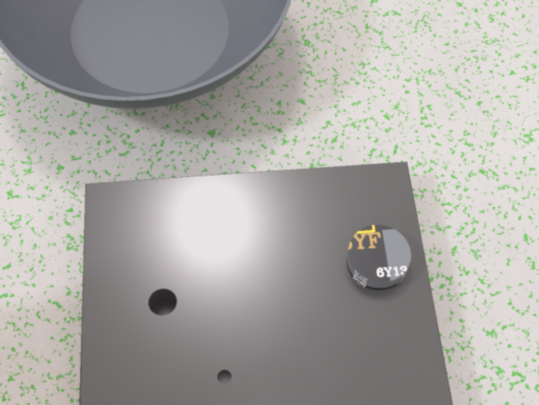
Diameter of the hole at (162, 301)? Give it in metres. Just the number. 0.009
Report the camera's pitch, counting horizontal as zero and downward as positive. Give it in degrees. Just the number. 62
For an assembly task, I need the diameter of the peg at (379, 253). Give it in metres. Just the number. 0.019
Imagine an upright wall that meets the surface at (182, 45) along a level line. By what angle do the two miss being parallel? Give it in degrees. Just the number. 90
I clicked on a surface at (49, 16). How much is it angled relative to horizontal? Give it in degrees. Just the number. 43
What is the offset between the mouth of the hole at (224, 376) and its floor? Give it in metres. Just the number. 0.003
